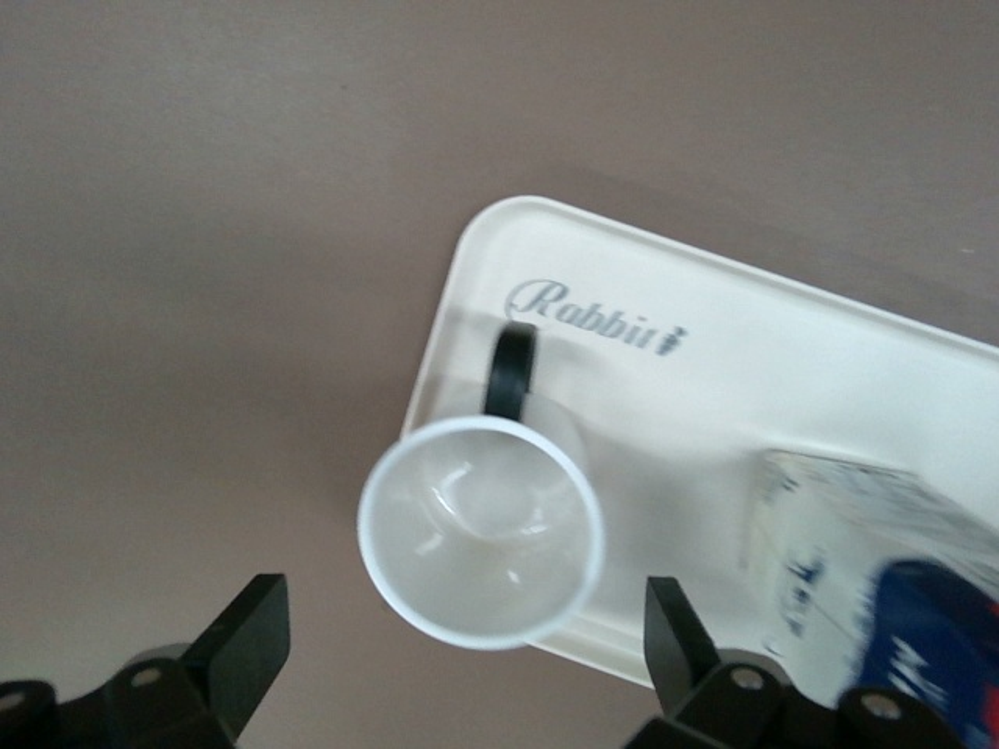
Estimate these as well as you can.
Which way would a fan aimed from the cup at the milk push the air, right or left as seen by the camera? Right.
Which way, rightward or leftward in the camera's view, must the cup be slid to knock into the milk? Rightward.
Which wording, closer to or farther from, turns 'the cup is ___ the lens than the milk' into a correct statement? Farther from.
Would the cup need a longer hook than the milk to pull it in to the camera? Yes.
